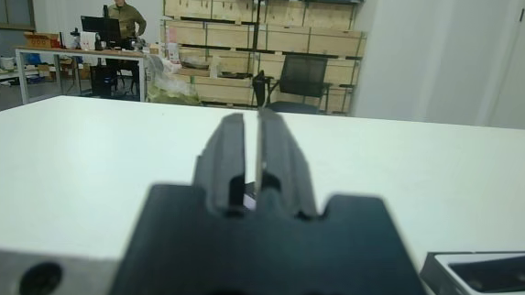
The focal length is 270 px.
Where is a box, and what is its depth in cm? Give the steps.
Position in the image: (36, 39)
Edge pixels: (26, 39), (57, 41)
Size in pixels = √((57 − 26)² + (41 − 39)²) = 31 px
Physical size ≈ 35.1 cm
Distance from the camera = focal length × physical size / size in pixels = 270 × 35.1 / 31 = 305.7 cm
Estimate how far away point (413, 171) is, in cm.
40.1
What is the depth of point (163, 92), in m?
2.49
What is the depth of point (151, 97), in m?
2.50
